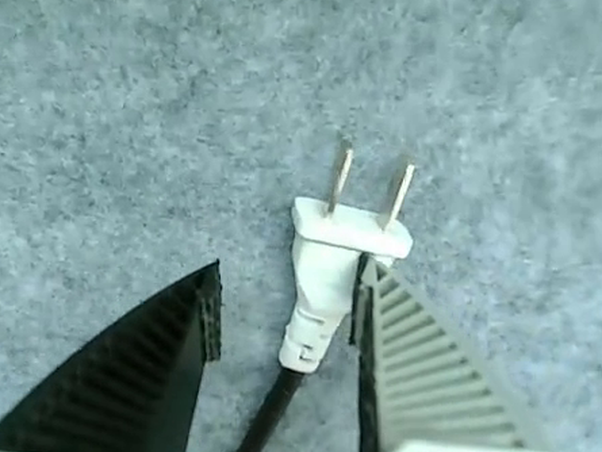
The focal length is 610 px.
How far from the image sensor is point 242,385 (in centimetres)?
14.6

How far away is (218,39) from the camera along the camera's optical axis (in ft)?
0.383

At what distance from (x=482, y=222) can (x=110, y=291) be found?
0.271ft

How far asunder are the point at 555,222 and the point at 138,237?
88 millimetres

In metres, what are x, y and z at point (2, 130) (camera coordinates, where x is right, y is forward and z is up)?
(-0.062, 0.122, 0.020)

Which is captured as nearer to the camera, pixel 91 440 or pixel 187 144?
pixel 91 440

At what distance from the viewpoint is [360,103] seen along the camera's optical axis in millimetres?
122

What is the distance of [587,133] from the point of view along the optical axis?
0.125m

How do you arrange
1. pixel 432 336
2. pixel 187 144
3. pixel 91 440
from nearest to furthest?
pixel 91 440, pixel 432 336, pixel 187 144

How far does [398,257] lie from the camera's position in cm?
12.8

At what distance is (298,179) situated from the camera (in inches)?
5.02

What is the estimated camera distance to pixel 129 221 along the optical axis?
13.0cm

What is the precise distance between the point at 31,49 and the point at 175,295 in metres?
0.056

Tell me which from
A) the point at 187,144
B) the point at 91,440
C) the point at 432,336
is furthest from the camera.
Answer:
the point at 187,144

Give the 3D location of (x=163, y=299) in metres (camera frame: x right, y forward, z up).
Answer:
(-0.026, 0.113, -0.014)

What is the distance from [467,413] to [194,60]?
79 mm

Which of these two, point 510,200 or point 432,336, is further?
point 510,200

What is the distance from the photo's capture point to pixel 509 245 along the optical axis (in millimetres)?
134

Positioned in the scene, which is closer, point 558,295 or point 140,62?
point 140,62

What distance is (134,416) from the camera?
0.288ft

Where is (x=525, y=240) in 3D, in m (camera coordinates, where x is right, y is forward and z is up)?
(0.047, 0.134, -0.003)

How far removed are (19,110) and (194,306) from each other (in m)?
0.055

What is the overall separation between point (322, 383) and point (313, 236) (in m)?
0.041
